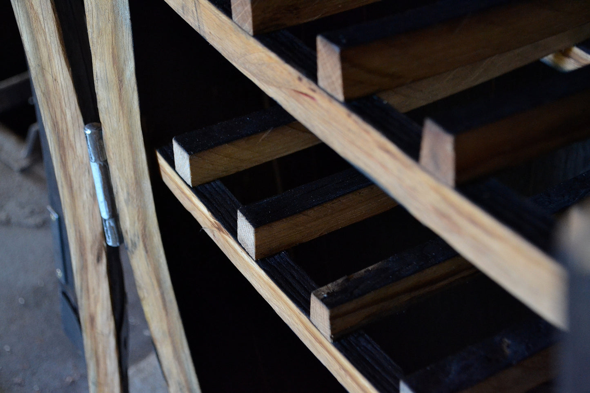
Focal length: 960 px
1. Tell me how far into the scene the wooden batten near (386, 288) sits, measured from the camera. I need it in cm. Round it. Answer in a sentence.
The z-distance from the camera to the wooden batten near (386, 288) is 91 cm.
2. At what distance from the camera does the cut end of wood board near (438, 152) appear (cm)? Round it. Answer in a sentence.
The camera sees the cut end of wood board near (438, 152) at a depth of 69 cm.
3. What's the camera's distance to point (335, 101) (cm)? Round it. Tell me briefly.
The range from the camera to point (335, 101) is 76 cm.
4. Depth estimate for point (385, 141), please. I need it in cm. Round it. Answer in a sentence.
In this image, the depth of point (385, 141) is roughly 72 cm.
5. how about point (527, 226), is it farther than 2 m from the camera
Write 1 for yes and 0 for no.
0
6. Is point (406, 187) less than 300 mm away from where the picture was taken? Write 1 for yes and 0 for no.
0
